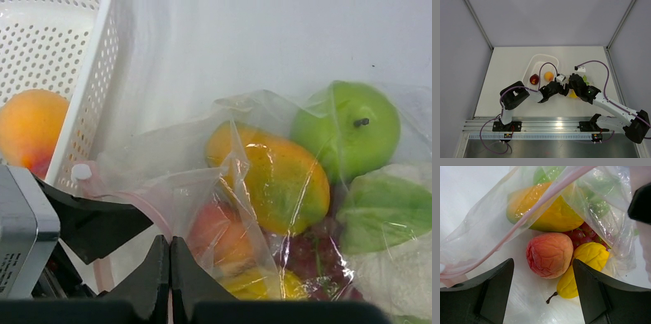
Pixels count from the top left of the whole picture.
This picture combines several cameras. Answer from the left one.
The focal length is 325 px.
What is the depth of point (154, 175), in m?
0.327
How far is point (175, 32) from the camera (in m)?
0.357
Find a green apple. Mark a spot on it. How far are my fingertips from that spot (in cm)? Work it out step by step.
Where the fingertips would meet: at (170, 244), depth: about 14.9 cm
Green apple: at (344, 125), depth: about 24.3 cm
Forward = object depth - fingertip depth = 24.3 - 14.9 = 9.4 cm
Right of the fingertips: about 13.1 cm
Down from the fingertips: about -7.7 cm
Straight-line distance = sqrt(forward^2 + right^2 + down^2) = sqrt(9.4^2 + 13.1^2 + (-7.7)^2) = 17.9 cm
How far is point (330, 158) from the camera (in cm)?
24.7
